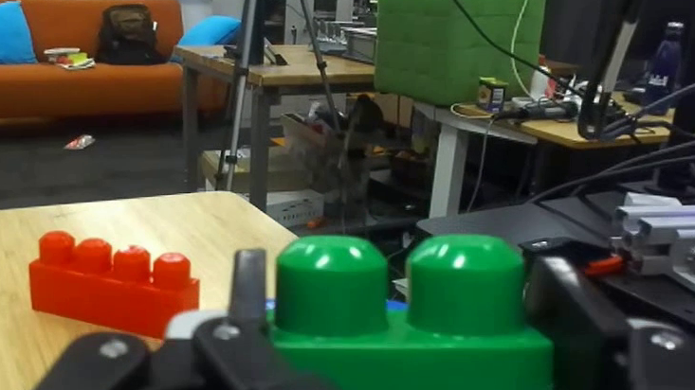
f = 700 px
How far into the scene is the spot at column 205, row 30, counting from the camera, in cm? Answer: ~411 centimetres
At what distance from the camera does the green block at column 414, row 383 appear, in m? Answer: ~0.15 metres
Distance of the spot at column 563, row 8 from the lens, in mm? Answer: ~3050 millimetres
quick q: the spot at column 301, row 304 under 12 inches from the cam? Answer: yes
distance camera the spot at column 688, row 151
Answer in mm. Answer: ~776 millimetres
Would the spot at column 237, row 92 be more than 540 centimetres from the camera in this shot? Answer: no
